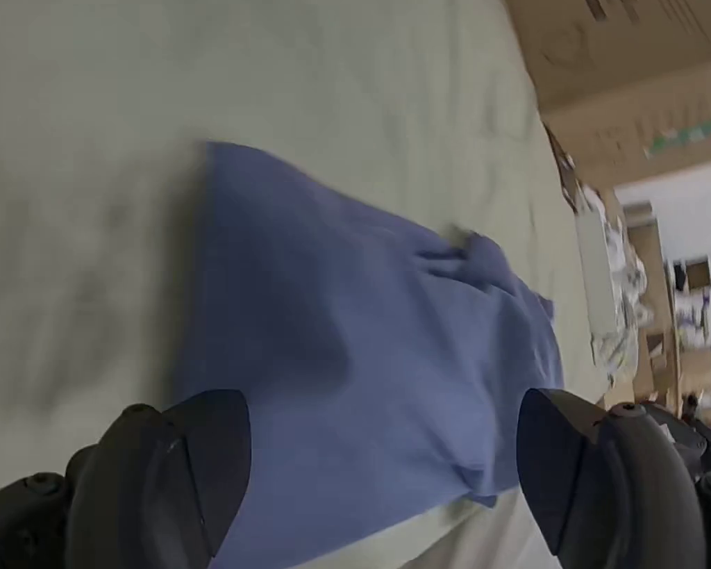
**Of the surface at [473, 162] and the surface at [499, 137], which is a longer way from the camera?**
the surface at [499, 137]

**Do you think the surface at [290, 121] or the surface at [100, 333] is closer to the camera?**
the surface at [100, 333]

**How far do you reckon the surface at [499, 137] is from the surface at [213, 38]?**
386 mm

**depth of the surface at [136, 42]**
127 mm

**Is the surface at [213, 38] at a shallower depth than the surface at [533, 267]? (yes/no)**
yes

